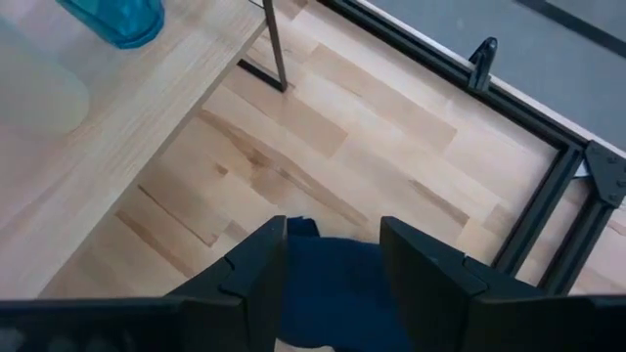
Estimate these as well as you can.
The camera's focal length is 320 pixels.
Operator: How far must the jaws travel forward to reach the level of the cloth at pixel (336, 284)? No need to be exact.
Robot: ~193 mm
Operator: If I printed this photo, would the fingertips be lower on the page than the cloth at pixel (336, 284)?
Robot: no
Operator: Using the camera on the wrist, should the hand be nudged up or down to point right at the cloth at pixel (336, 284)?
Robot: down
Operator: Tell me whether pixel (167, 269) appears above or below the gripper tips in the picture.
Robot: below
